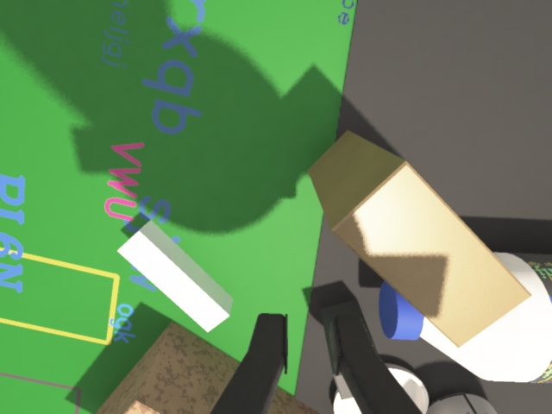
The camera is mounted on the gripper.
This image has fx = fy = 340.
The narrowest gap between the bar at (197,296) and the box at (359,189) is 9.0 cm.
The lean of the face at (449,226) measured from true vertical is 90 degrees.
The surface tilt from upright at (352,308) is 0 degrees.
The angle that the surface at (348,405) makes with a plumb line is 89 degrees.
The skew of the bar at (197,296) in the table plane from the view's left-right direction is 49 degrees.
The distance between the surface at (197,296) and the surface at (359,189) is 12.8 cm.
